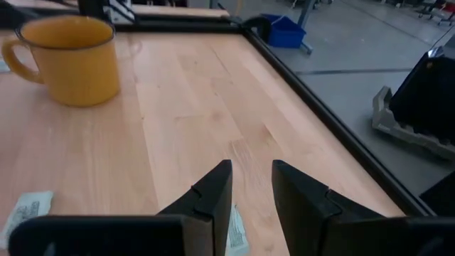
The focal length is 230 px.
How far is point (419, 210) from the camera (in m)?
0.288
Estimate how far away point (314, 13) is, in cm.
405.3
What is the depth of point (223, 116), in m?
0.375
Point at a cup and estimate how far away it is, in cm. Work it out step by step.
Location: (68, 40)
Endpoints: (55, 16), (64, 104)
Apparent size = √((64 - 55)² + (104 - 16)²) = 88 px
Real size ≈ 12.5 cm
Distance = focal length × real size / apparent size = 230 × 12.5 / 88 = 32.7 cm
